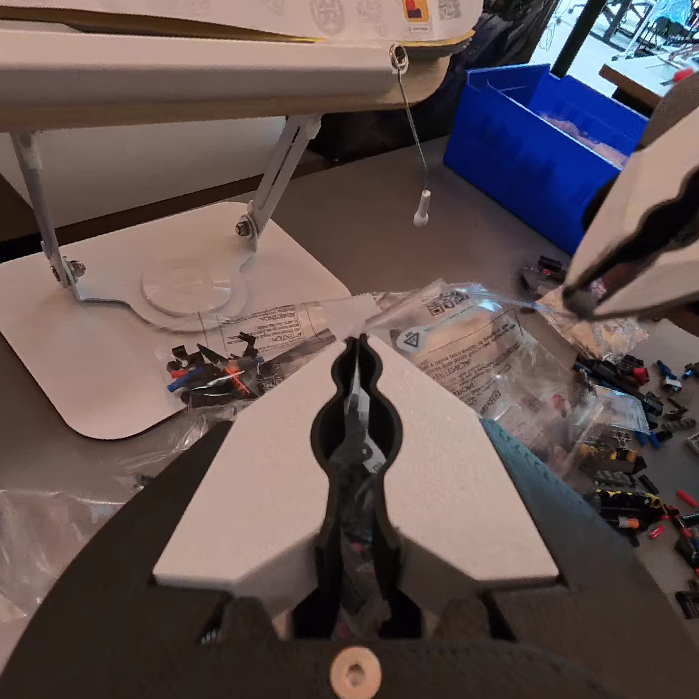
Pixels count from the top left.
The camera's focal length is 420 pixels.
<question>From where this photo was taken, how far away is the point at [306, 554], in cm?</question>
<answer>6.6 centimeters</answer>
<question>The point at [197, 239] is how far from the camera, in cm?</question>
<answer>36.3 centimeters</answer>
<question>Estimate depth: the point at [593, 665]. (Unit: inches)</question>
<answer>1.9 inches</answer>
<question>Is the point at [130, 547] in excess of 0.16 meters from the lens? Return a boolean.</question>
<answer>False</answer>
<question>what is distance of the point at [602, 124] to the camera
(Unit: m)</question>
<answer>0.593 meters</answer>
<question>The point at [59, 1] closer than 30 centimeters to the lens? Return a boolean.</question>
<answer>True</answer>
